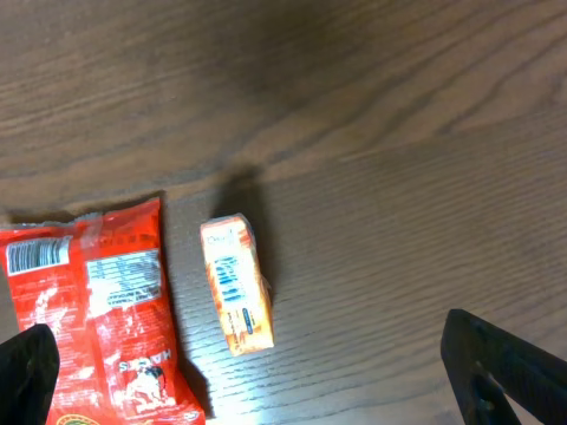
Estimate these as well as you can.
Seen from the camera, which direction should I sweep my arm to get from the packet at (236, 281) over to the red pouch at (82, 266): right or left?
Left
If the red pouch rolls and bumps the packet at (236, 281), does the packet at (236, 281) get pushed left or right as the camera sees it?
Right
